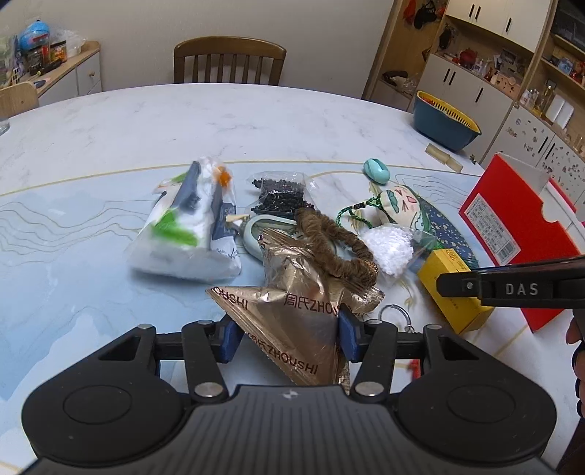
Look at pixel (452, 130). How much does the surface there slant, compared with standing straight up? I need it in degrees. approx. 21°
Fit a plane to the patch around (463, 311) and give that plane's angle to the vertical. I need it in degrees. approx. 1°
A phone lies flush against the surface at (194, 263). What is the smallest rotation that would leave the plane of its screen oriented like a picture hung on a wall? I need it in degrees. approx. 6°
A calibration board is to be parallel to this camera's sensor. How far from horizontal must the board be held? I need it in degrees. approx. 44°
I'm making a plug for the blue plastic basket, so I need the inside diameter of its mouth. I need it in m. approx. 0.174 m
